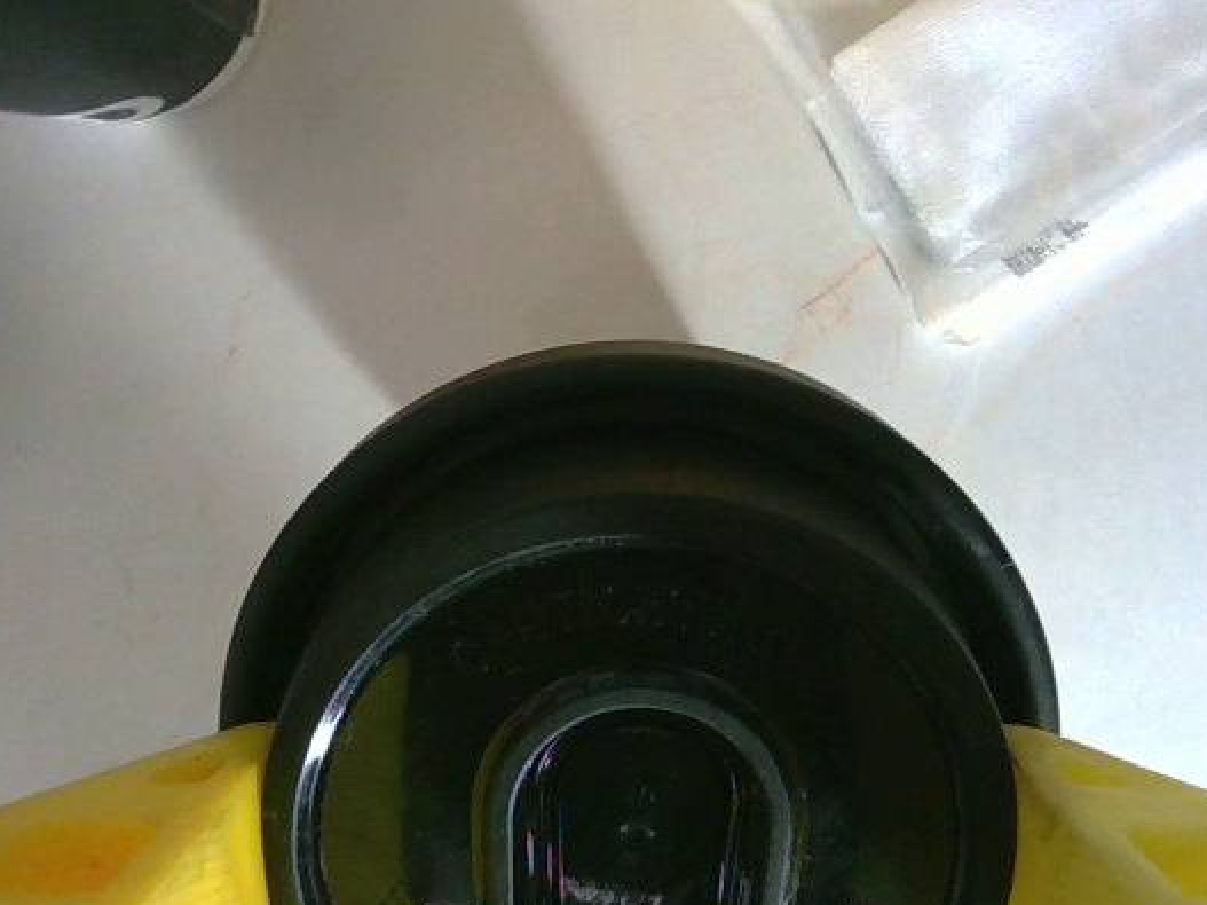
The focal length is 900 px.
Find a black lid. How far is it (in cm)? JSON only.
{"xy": [644, 642], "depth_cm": 8.0}
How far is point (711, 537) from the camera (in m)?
0.076
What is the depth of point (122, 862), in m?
0.067
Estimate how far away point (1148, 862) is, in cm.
6.7
